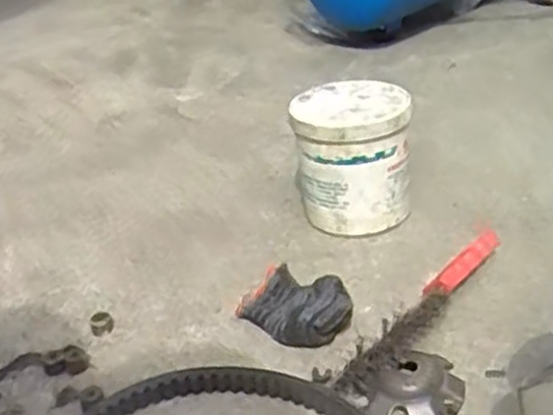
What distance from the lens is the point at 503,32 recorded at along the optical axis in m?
1.288

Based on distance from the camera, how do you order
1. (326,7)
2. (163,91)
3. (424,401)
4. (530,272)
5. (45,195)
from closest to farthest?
(424,401)
(530,272)
(45,195)
(163,91)
(326,7)

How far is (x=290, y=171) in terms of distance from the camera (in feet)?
3.035

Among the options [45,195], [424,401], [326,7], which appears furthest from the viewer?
[326,7]

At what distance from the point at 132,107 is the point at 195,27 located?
421 mm

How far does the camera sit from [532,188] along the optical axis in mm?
828

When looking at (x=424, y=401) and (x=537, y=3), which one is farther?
(x=537, y=3)

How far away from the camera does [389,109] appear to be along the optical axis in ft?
2.407

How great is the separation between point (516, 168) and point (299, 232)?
10.61 inches

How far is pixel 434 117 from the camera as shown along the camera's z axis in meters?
1.036

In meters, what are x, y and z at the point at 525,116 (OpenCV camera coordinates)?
(0.319, -0.116, 0.982)

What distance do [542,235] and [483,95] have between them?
36.8cm

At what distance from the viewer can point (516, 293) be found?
0.660m

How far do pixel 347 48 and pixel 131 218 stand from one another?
0.540 metres

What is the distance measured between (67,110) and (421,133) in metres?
0.506

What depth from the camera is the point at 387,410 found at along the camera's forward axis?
22.55 inches

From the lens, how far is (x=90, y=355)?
26.40 inches

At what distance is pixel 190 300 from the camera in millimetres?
721

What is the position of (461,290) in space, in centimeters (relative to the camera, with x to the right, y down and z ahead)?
(15.9, 7.2, 67.5)

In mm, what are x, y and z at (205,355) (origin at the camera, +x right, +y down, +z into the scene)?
(-56, 119, 657)

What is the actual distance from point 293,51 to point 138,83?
261mm

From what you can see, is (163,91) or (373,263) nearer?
(373,263)
